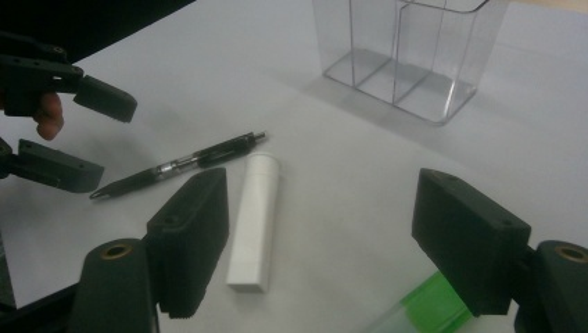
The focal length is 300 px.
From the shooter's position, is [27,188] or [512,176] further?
[27,188]

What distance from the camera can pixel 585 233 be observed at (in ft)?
0.541

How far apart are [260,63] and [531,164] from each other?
0.856 ft

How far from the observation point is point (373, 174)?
0.700 ft

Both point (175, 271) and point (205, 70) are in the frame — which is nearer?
point (175, 271)

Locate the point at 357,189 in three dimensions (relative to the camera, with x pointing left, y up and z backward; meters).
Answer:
(-0.044, -0.016, -0.208)

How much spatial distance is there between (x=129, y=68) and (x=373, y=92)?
11.93 inches

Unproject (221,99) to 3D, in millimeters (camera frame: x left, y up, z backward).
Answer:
(72, 67, -300)

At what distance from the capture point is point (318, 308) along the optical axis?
0.537ft

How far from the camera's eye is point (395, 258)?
0.570 ft

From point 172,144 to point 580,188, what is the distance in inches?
11.70

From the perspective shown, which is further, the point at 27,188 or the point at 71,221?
the point at 27,188

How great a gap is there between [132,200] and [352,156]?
175 millimetres

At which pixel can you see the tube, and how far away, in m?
(253, 217), 0.182 m

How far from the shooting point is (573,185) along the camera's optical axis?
18.3 cm

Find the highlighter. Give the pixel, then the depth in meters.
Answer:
(422, 310), 0.142 meters

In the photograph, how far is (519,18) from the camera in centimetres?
30.1

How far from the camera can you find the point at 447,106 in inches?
8.53

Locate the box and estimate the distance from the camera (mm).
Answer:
[408, 57], 208 mm

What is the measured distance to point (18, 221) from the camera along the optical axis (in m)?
0.243
